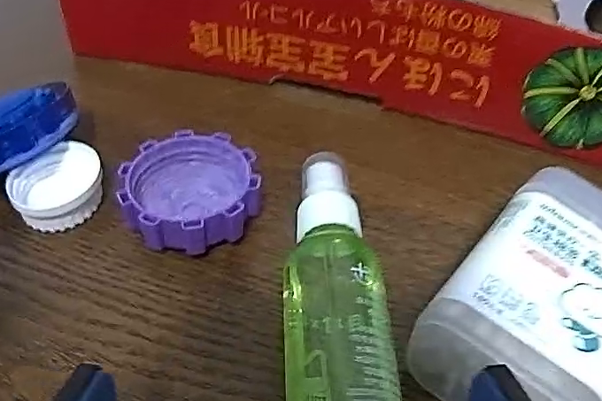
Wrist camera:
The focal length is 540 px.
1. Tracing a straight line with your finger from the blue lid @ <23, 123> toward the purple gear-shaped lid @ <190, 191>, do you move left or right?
right
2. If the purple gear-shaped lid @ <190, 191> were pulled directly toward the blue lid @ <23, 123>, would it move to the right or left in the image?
left
